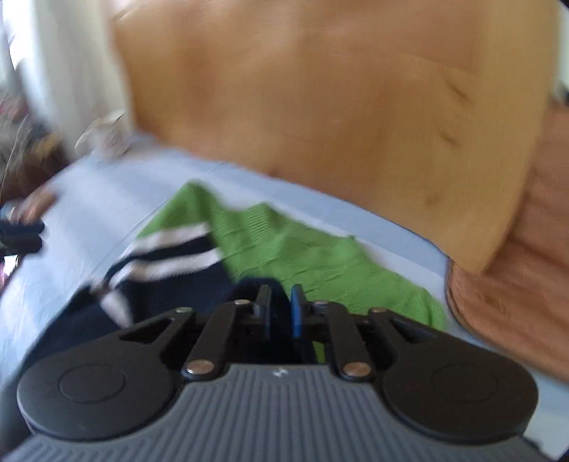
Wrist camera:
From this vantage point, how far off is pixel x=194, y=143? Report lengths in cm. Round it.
about 47 cm
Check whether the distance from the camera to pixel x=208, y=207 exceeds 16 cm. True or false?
true
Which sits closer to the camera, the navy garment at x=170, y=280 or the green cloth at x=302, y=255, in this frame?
the navy garment
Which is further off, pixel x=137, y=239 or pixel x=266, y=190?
pixel x=266, y=190
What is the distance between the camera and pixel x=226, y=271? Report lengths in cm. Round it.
about 23 cm
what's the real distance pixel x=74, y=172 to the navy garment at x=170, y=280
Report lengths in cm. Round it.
about 42 cm
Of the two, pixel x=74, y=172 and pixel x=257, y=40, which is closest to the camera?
pixel x=257, y=40
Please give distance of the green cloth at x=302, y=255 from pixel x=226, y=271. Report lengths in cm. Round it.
about 8 cm
